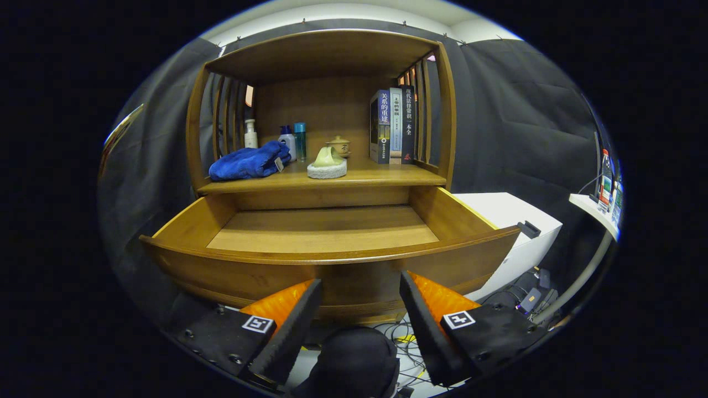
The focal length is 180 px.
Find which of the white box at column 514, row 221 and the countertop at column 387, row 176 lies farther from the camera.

The white box.

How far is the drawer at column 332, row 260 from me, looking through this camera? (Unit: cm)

13.1 centimetres.

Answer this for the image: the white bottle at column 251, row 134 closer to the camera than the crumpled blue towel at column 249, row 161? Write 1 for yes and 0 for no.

0

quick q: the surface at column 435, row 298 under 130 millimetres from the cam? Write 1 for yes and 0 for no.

1

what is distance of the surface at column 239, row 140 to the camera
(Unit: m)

0.473 metres.

